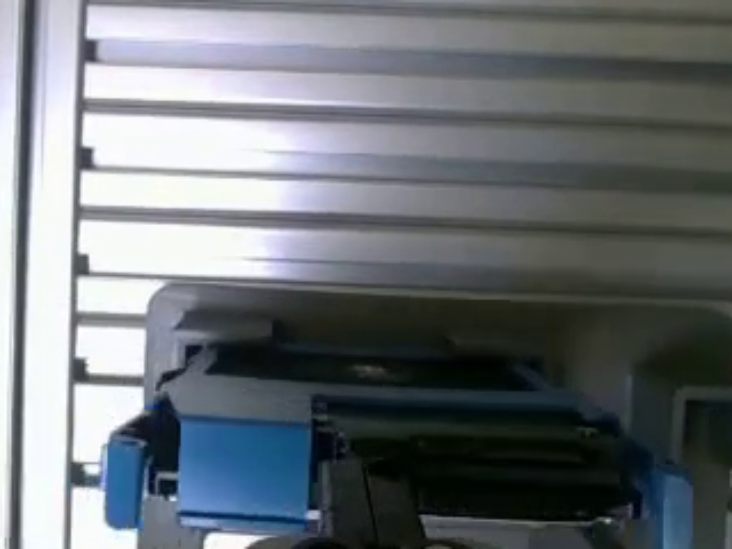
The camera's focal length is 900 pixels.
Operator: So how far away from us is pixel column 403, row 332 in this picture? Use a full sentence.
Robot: From the viewpoint of this photo, pixel column 403, row 332 is 335 mm away.
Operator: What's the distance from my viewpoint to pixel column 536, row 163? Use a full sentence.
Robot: The distance from the camera to pixel column 536, row 163 is 336 mm.
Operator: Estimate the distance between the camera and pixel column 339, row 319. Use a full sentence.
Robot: From the look of it, pixel column 339, row 319 is 333 mm from the camera.
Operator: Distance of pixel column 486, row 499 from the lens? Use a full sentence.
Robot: From the viewpoint of this photo, pixel column 486, row 499 is 181 mm away.
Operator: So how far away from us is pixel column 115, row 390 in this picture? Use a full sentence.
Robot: In camera coordinates, pixel column 115, row 390 has a depth of 336 mm.
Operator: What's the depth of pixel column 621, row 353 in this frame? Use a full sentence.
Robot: The camera is separated from pixel column 621, row 353 by 340 mm.
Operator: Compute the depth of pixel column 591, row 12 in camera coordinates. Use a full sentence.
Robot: In camera coordinates, pixel column 591, row 12 has a depth of 332 mm.
